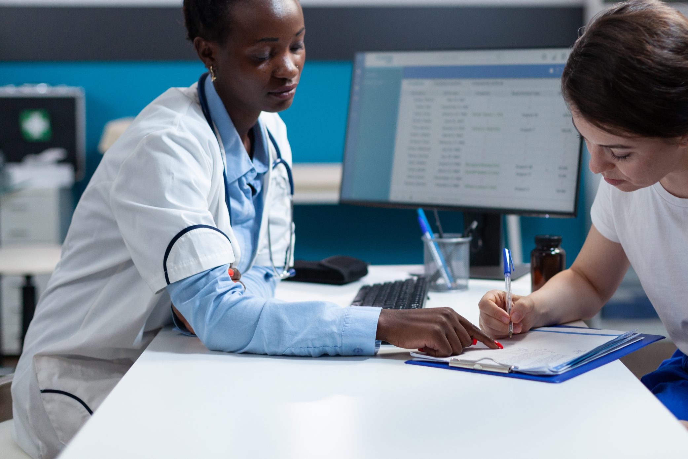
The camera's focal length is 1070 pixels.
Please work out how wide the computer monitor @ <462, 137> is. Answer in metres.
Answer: 0.47
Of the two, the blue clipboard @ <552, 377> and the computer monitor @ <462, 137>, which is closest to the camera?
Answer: blue clipboard
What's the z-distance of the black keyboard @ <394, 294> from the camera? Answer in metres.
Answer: 1.86
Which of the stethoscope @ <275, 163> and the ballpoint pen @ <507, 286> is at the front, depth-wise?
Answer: ballpoint pen
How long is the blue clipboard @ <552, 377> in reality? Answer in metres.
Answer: 0.36
